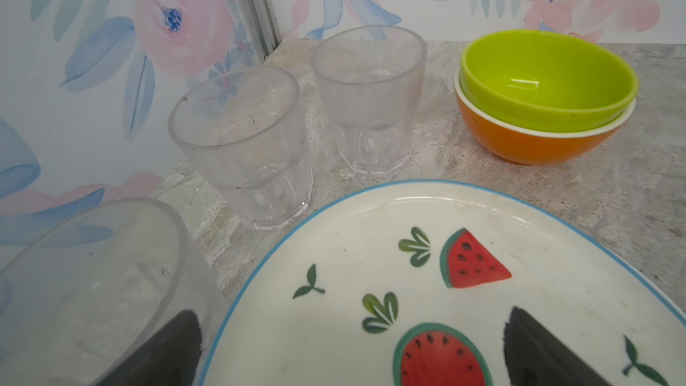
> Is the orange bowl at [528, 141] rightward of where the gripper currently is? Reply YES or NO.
YES
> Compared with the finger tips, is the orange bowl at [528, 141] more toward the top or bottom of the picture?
top
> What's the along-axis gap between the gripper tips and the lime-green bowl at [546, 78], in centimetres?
19.6 cm
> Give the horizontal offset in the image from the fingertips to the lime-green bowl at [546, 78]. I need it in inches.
right 6.6 in
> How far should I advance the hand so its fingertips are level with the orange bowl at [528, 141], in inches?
4.8 in
